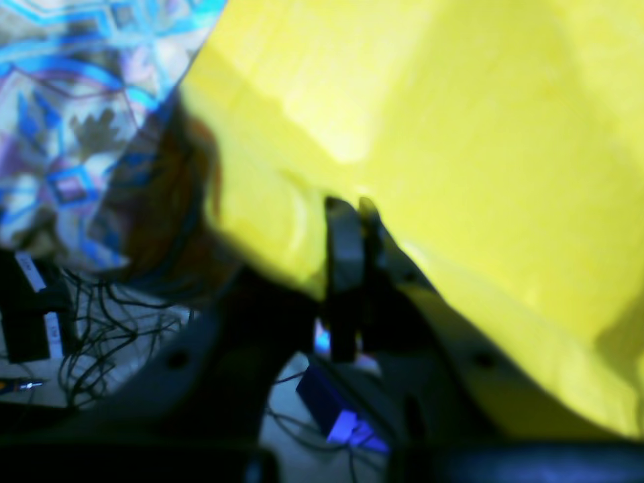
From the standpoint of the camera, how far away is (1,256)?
706 millimetres

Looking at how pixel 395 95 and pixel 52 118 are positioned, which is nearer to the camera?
pixel 52 118

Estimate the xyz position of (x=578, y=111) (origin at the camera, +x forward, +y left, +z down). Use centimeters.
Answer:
(23.8, -17.3, -8.8)

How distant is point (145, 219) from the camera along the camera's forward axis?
14.8cm

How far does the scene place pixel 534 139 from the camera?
222 millimetres

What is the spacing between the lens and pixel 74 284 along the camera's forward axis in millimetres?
782

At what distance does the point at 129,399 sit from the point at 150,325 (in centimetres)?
89.0

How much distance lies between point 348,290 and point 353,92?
0.11 meters

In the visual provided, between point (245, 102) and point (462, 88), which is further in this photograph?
point (462, 88)

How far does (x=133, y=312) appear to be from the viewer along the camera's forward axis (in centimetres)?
83.4

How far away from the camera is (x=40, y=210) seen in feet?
0.44

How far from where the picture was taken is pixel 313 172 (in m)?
0.16

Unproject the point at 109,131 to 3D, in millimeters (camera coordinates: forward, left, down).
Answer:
(140, 79, -41)

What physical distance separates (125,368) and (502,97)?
918 mm

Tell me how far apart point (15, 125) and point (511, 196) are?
240 millimetres

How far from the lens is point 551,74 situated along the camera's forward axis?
0.22 metres

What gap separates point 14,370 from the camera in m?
0.76

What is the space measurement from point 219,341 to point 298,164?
105 millimetres

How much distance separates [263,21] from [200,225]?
0.09m

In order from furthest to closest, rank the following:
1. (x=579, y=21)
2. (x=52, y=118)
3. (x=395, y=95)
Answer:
(x=579, y=21) > (x=395, y=95) > (x=52, y=118)

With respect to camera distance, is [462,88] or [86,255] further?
[462,88]

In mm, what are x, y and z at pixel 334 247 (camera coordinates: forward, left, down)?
(90, -3, 2)

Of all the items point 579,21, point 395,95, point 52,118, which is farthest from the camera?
point 579,21
